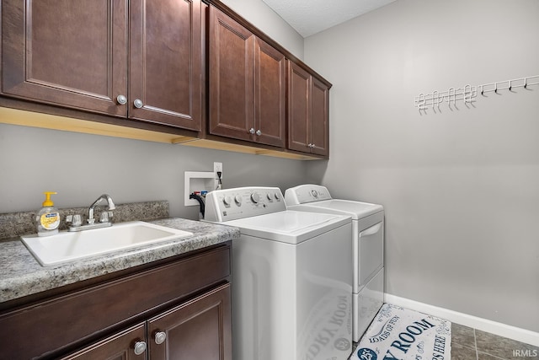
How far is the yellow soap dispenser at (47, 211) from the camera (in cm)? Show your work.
Edge pixels: (47, 191), (47, 235)
Real span ≈ 17.3 cm
Span in pixels = 235 - 191 = 44 px
Focal length ≈ 240 px
Distance = focal length · real span / span in pixels = 240 · 17.3 / 44 = 94.4 cm
